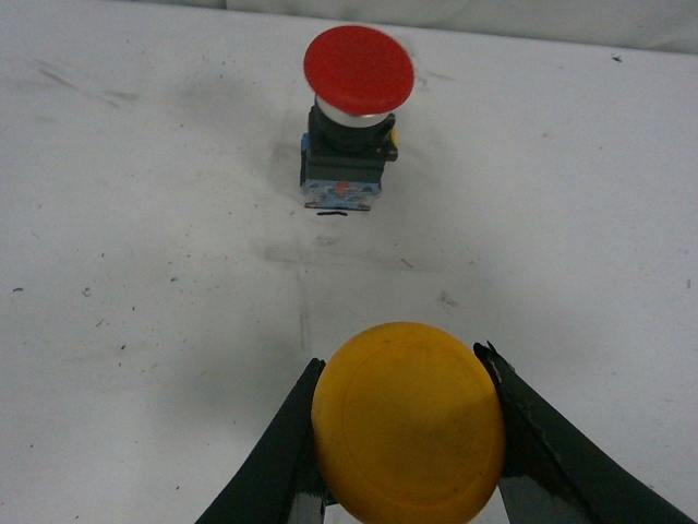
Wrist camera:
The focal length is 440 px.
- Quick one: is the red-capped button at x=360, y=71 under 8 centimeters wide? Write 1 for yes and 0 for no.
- 1
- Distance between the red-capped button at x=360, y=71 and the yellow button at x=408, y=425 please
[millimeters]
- About 118 millimeters apart.
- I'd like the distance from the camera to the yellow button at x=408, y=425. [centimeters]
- 7.8 centimeters, roughly.
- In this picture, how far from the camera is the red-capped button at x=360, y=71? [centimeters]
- That's 14.8 centimeters.
